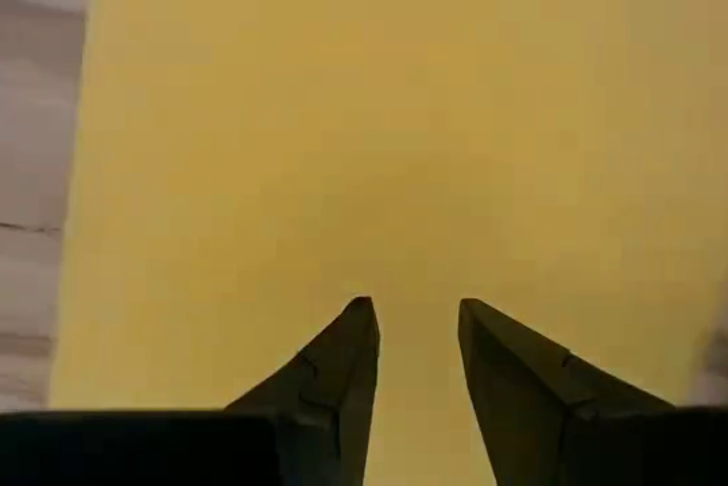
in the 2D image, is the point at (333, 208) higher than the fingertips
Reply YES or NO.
YES.

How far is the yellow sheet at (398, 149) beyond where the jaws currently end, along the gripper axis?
Approx. 6.2 centimetres.

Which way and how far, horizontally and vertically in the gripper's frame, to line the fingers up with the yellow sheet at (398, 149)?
Left: 0.6 centimetres / up: 3.3 centimetres.

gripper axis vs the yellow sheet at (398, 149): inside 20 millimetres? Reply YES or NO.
NO

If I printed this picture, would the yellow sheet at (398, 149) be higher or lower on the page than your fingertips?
Higher.

